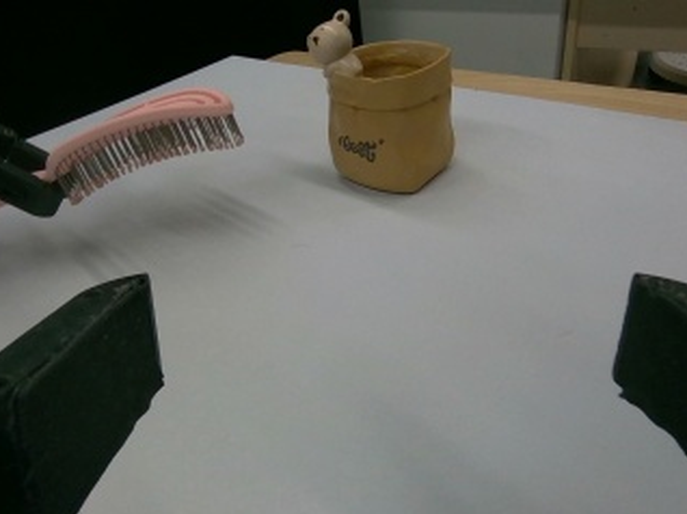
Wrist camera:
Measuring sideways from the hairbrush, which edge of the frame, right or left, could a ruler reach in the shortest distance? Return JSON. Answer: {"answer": "left"}
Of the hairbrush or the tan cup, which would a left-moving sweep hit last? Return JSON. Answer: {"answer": "the hairbrush"}
